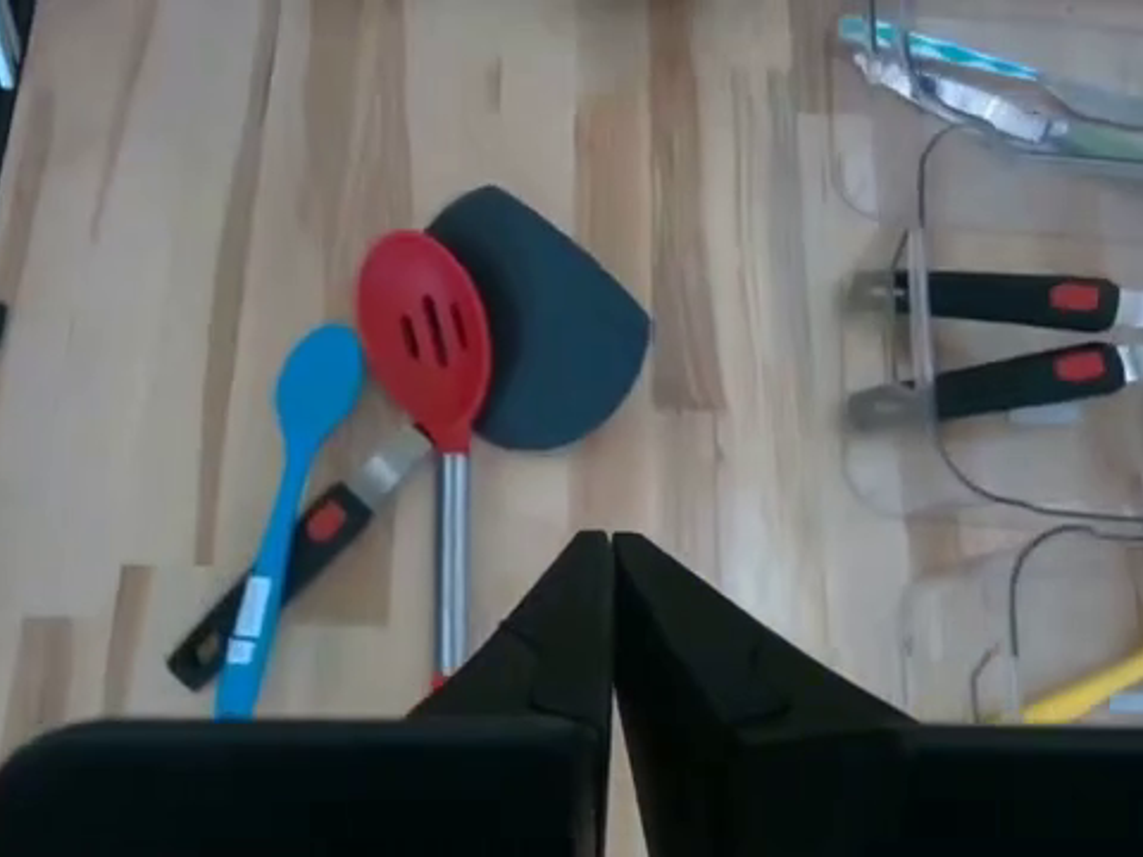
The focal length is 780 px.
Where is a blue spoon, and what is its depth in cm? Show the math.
Location: (317, 389)
Edge pixels: (216, 694), (340, 324)
Span in the image = √((340 - 216)² + (694 - 324)²) = 390 px
Physical span ≈ 18.6 cm
Distance from the camera = focal length × physical span / span in the image = 780 × 18.6 / 390 = 37.2 cm
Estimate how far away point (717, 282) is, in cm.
42.8
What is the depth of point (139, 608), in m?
0.376
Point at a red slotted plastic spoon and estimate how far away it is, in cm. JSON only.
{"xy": [425, 329], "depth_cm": 38.7}
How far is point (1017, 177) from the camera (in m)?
0.449
